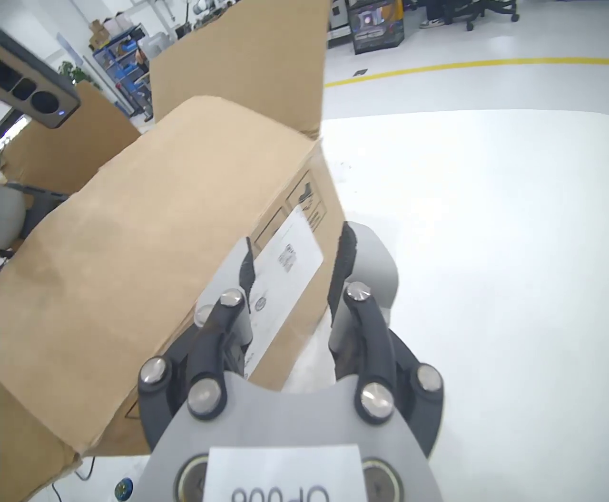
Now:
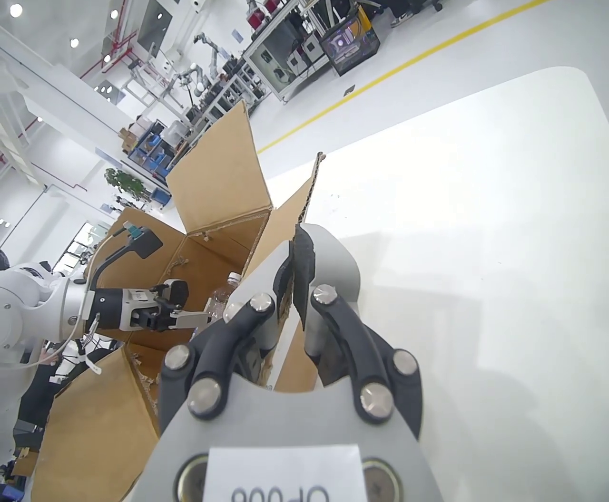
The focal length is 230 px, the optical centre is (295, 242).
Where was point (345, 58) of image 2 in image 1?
[366, 37]
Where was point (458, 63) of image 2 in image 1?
[472, 88]
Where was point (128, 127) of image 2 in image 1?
[103, 21]
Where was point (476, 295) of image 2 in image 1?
[495, 313]
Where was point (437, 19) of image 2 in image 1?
[464, 38]
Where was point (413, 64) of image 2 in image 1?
[430, 72]
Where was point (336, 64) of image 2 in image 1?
[355, 41]
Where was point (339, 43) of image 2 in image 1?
[366, 19]
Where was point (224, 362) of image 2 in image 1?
on the gripper
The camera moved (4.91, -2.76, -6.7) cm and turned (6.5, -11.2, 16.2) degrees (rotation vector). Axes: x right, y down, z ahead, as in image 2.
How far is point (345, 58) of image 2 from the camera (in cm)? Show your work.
Match in image 1: (366, 37)
Lens distortion: too large to triangulate
Depth by eye: about 233.0 cm
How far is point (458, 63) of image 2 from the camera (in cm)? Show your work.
Match in image 1: (472, 88)
Lens distortion: too large to triangulate
Depth by eye: about 129.4 cm
